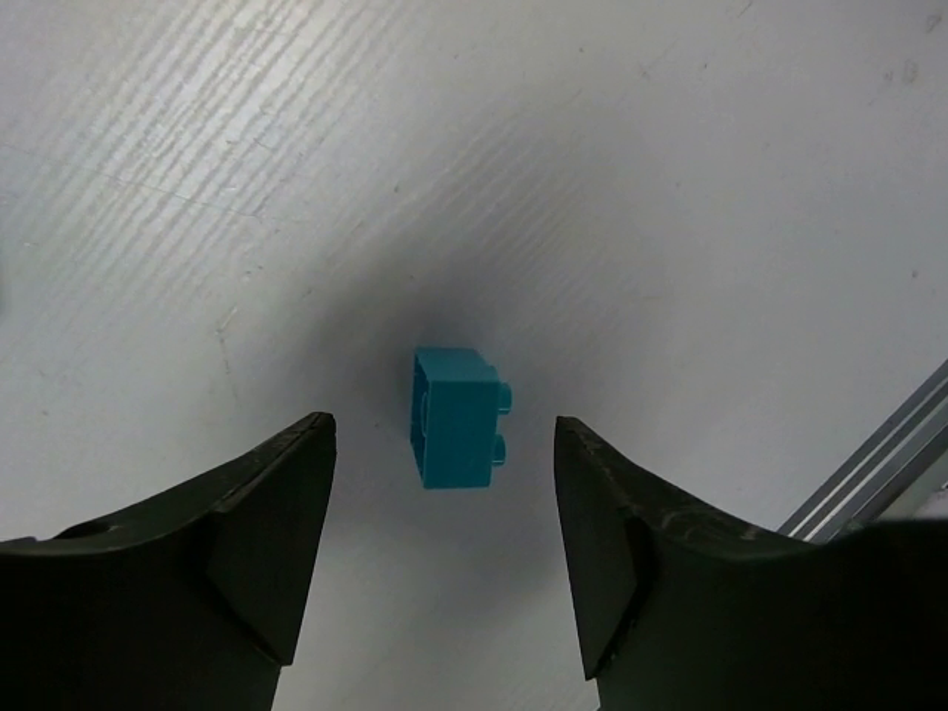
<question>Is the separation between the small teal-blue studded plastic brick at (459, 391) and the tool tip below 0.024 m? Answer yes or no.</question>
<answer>yes</answer>
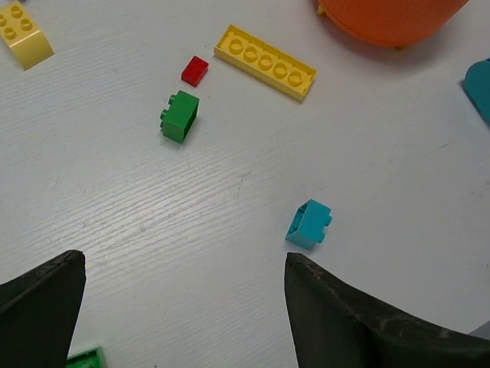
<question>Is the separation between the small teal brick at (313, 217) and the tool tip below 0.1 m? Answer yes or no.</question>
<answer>no</answer>
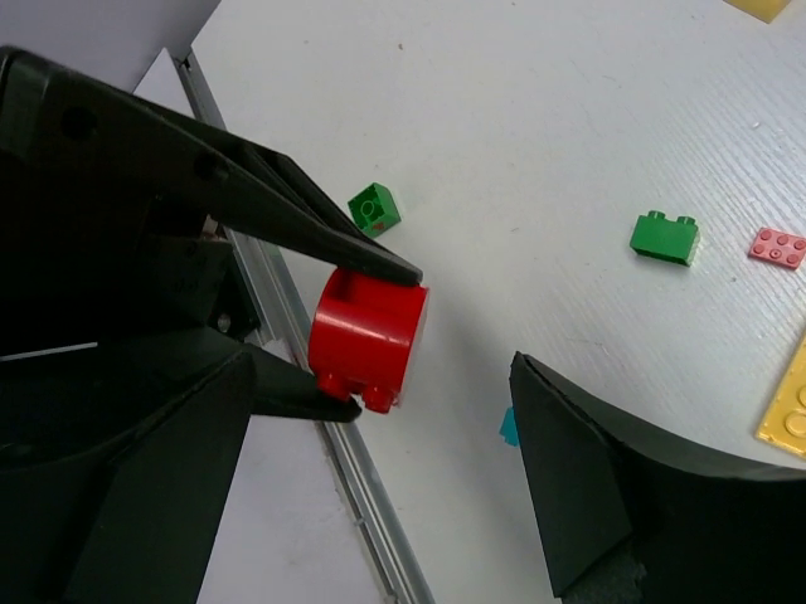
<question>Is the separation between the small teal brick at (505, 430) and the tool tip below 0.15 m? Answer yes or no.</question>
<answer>no</answer>
